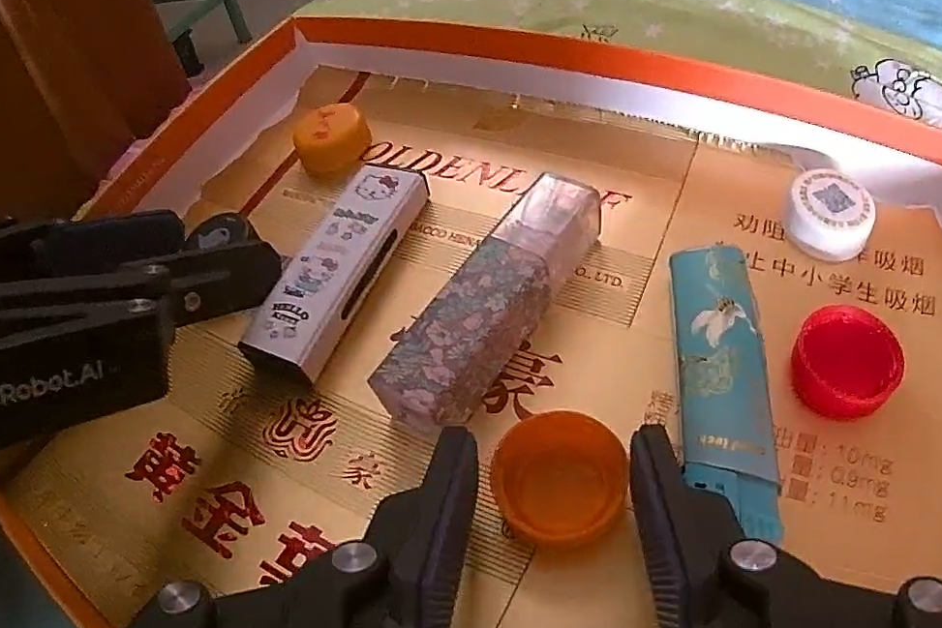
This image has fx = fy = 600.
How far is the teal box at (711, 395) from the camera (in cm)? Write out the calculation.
Real size ~ 2.2 cm
Edge pixels: (679, 400), (768, 389)
Apparent size = sqrt((768 - 679)**2 + (400 - 389)**2) = 90 px
Depth = focal length * real size / apparent size = 600 * 2.2 / 90 = 14.7 cm
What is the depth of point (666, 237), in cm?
18.1
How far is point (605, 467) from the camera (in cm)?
12.6
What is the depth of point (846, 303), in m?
0.16
